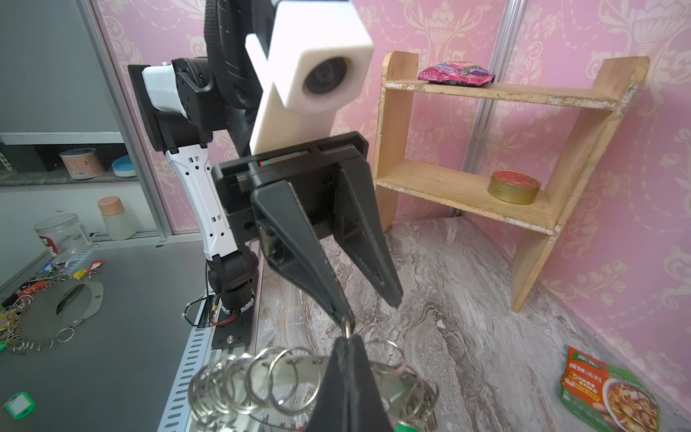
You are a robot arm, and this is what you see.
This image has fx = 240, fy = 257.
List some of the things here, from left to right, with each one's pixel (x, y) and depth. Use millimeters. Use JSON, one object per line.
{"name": "bottle with pink cap", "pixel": [118, 226], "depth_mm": 714}
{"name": "wooden shelf", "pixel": [465, 191], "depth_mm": 583}
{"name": "pink snack packet", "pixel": [467, 73], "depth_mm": 446}
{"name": "wooden shelf", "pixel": [579, 98], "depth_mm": 371}
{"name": "green food packet", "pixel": [609, 398], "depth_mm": 410}

